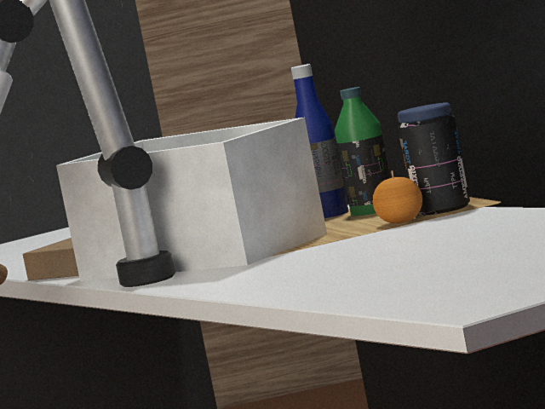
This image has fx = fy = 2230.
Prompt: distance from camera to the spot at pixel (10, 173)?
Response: 12.9 ft.

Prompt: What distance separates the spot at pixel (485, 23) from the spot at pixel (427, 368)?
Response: 2.4 ft.

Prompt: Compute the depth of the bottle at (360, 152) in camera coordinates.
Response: 10.8 ft.

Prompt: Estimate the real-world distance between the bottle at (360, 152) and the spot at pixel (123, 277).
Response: 1.5 ft.

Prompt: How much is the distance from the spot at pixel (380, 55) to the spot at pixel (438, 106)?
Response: 2.7 ft.

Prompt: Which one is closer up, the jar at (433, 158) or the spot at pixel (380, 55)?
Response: The jar at (433, 158).

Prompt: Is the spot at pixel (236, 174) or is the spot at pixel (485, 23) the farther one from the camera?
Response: The spot at pixel (485, 23).

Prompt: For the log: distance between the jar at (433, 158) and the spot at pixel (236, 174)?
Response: 1.0 ft.

